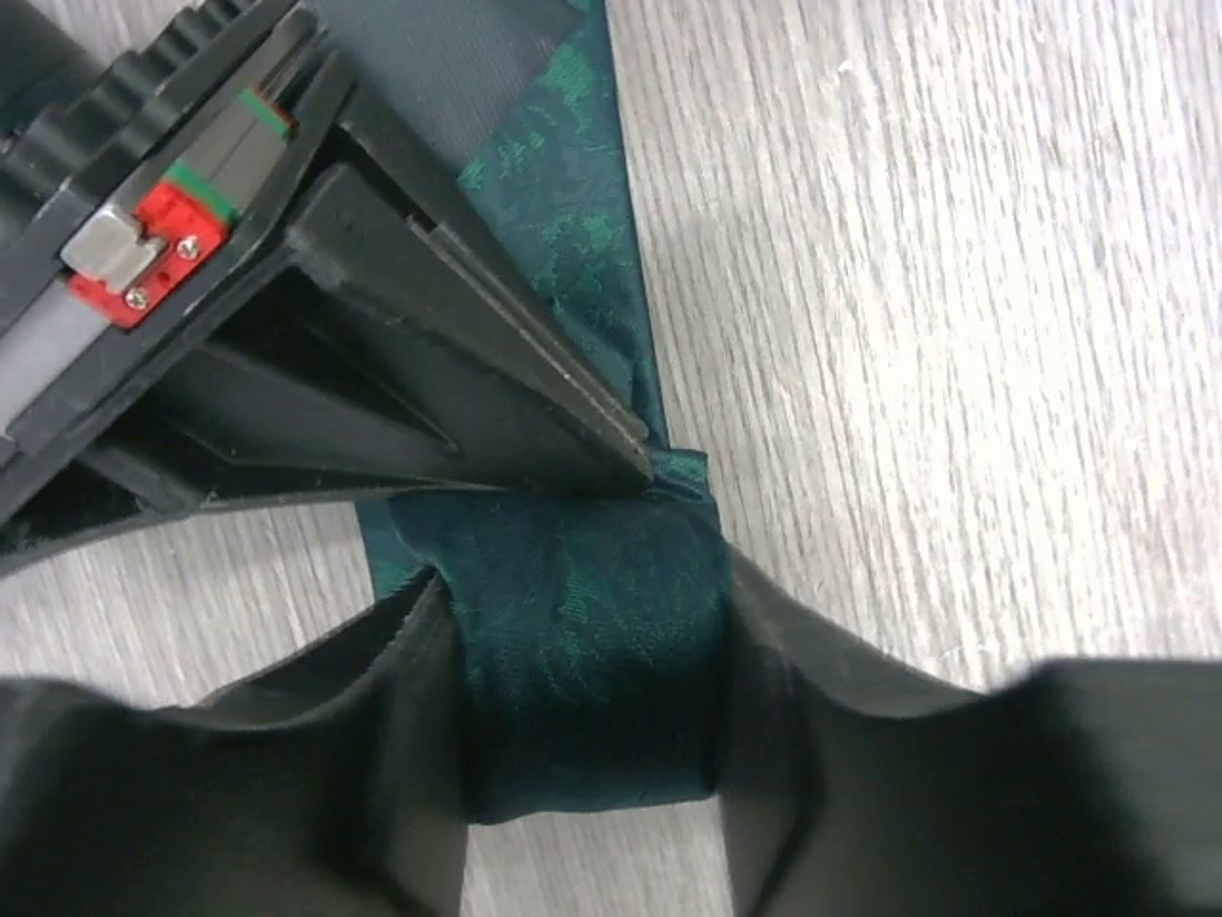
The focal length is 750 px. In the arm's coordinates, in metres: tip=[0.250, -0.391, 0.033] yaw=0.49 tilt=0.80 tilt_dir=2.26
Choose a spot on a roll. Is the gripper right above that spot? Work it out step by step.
Roll: pixel (594, 648)
Where the gripper would land: (596, 554)
Offset right in the picture ≈ 0.007 m
Offset up in the picture ≈ -0.007 m
Picture right, in the arm's axes = (cos(yaw), sin(yaw)) = (cos(0.49), sin(0.49)) = (0.882, 0.471)
Picture up, in the arm's axes = (-sin(yaw), cos(yaw)) = (-0.471, 0.882)
Move = offset right × picture right + offset up × picture up = 0.007 × (0.882, 0.471) + (-0.007) × (-0.471, 0.882) = (0.009, -0.003) m
New position = tip + move = (0.250, -0.391) + (0.009, -0.003) = (0.259, -0.394) m
Distance to move = √(0.009² + (-0.003)²) = 0.009 m
Lined up (within 0.02 m)? 0.009 < 0.02, so yes
